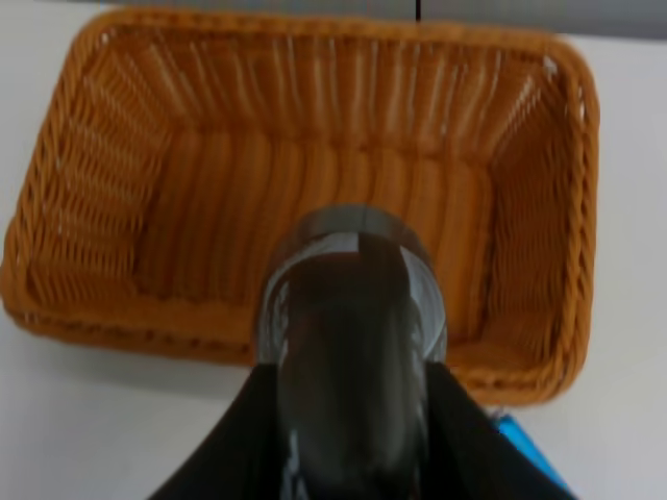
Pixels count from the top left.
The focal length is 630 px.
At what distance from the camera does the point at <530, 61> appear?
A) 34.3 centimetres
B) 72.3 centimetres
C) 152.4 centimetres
A)
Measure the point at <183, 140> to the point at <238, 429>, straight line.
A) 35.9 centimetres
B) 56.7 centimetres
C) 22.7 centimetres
A)
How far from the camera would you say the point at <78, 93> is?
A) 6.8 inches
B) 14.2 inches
B)
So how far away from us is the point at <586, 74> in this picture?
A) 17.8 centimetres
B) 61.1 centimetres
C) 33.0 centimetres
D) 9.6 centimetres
C)
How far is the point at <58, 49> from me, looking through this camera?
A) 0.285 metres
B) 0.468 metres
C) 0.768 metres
B)
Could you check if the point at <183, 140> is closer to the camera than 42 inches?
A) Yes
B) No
A)
